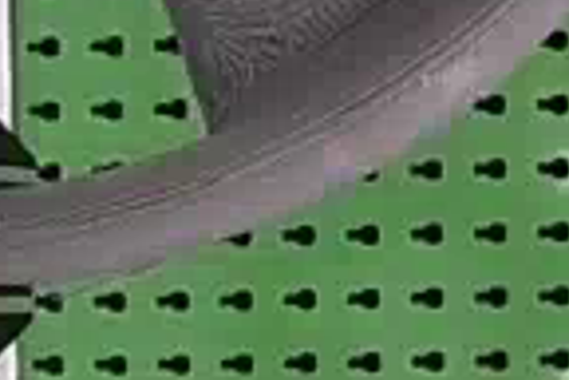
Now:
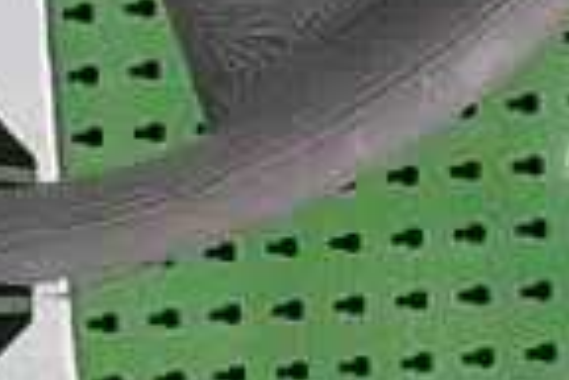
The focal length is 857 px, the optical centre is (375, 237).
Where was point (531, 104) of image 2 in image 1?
[497, 107]
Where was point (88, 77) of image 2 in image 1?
[49, 49]
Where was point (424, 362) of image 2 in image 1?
[372, 362]
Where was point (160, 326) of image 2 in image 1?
[105, 308]
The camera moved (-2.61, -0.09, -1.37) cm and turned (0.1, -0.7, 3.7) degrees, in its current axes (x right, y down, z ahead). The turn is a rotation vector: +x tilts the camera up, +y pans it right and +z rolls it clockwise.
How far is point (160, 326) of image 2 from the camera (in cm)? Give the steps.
Same point in image 1: (105, 308)
Lens distortion: small
Without the rotation = (105, 308) rotated by (-0.1, 0.7, -3.7) degrees = (122, 326)
Parallax in x = 122 - 160 = -38 px
Pixels from centre = 122 - 375 = -253 px
Depth = (focal length * move right - pixels from centre * move ahead) / parallax = (857 * (-2.61) - (-253) * (-1.37)) / (-38) = (-2236.77 - 346.61) / (-38) = -2583.38 / (-38) = 68.0 cm
